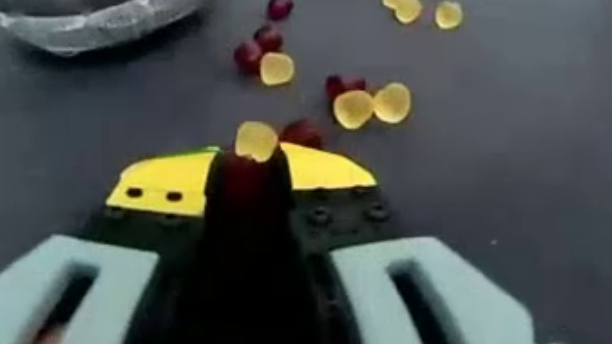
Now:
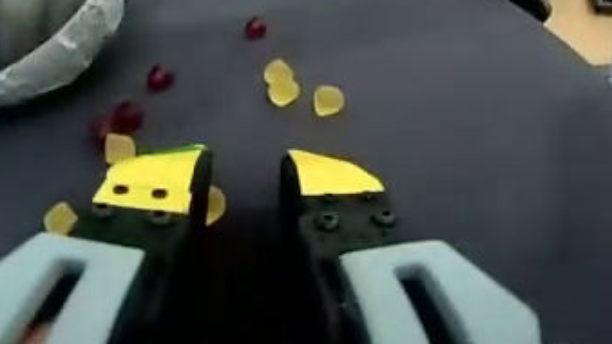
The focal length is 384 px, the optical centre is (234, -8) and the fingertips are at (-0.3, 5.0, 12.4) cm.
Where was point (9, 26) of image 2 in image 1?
out of view
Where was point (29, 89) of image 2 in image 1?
[159, 18]
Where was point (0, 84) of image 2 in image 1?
[137, 11]
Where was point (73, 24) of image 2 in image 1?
out of view
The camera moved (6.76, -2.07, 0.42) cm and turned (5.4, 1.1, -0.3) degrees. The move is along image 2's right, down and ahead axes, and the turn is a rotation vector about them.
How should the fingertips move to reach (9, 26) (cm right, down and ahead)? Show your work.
Match in image 1: out of view, so can't triangulate
Depth ≈ 14.8 cm
Right of the camera ≈ -9.9 cm
Down from the camera ≈ 1.5 cm
Offset = (right, down, depth) − fingertips = (-9.9, 1.5, 14.8) − (-0.3, 5.0, 12.4) = (-9.6, -3.5, 2.4) cm
Between the fingers? no
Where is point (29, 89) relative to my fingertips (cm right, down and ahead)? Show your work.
Match in image 1: (159, 18)
Lens distortion: too large to triangulate
Depth ≈ 17.3 cm
Right of the camera ≈ -10.5 cm
Down from the camera ≈ 5.0 cm
Offset = (right, down, depth) − fingertips = (-10.5, 5.0, 17.3) − (-0.3, 5.0, 12.4) = (-10.2, 0.0, 4.9) cm
Between the fingers? no
